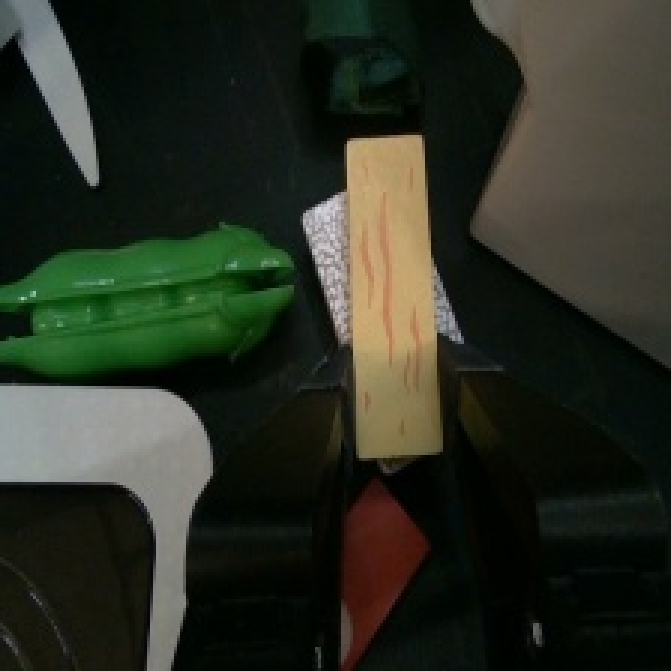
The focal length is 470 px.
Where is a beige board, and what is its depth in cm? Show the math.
Position in the image: (390, 262)
Edges: (350, 299), (431, 295)
Apparent span = sqrt((431 - 350)^2 + (299 - 295)^2) = 81 px
Real span: about 2.4 cm
Depth = focal length * real span / apparent span = 470 * 2.4 / 81 = 13.9 cm
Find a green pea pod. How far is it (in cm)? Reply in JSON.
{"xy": [148, 304], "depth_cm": 13.5}
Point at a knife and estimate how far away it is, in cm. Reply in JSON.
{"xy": [46, 49], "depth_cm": 17.7}
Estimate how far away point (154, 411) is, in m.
0.126
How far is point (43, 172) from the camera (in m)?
0.170
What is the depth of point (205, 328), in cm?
13.5
